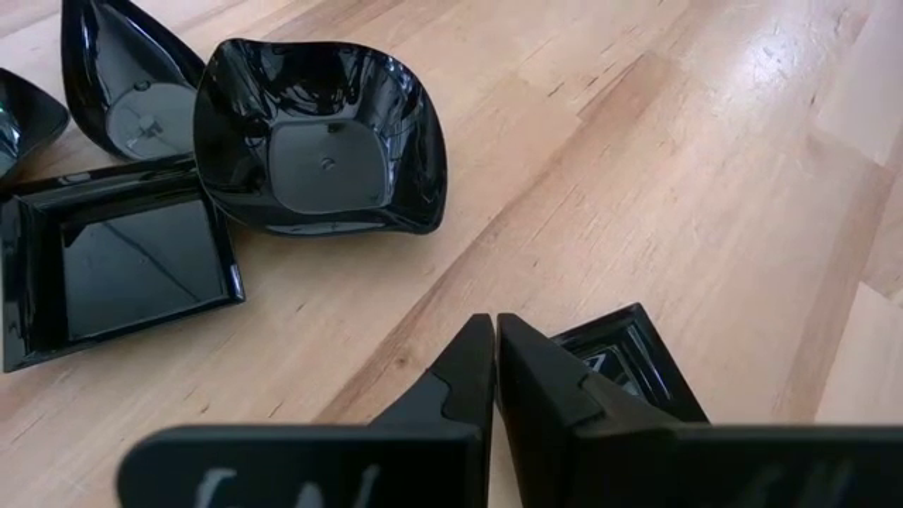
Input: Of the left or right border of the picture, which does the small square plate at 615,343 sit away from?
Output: left
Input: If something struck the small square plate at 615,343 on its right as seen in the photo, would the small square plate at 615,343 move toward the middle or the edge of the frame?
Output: the middle
